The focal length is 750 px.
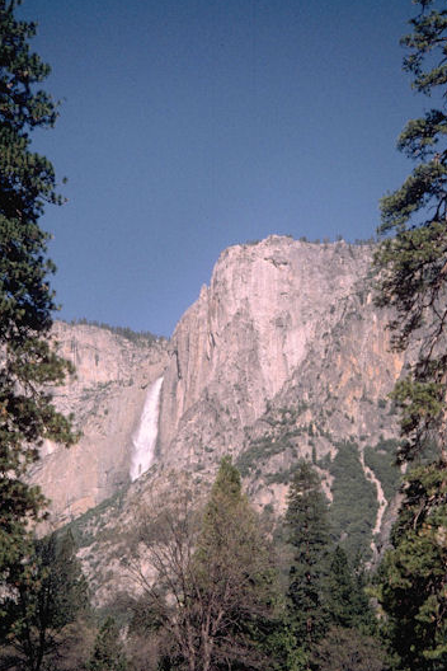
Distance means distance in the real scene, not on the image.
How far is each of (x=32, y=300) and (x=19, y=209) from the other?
8.02 feet

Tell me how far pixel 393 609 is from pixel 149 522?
11.5m

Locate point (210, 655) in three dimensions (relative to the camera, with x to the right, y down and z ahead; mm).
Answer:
(-443, 10715, 24443)

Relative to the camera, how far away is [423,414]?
17097 millimetres

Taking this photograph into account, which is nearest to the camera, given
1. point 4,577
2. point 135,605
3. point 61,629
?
point 4,577

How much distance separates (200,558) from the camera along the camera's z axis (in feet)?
84.3

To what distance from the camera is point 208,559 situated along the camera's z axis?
83.8 feet

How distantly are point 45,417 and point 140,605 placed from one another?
1200cm

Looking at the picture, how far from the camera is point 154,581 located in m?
26.7

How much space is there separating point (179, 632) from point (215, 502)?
5.07m

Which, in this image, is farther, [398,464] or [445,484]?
[398,464]

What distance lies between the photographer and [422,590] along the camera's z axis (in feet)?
52.2

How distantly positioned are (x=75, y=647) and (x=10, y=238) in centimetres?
2520

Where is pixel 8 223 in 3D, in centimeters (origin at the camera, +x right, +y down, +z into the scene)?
(-483, -251, 1673)

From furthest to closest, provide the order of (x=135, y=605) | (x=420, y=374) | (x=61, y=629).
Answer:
(x=61, y=629), (x=135, y=605), (x=420, y=374)

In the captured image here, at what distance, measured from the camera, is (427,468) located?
656 inches

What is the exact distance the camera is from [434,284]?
1887 cm

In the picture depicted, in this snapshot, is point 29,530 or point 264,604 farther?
point 264,604

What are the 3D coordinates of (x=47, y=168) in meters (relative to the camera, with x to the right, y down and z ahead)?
(-4.23, -3.98, 18.02)

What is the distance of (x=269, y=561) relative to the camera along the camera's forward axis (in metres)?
27.0

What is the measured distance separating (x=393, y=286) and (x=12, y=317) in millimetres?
9442

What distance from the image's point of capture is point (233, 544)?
25.6 meters
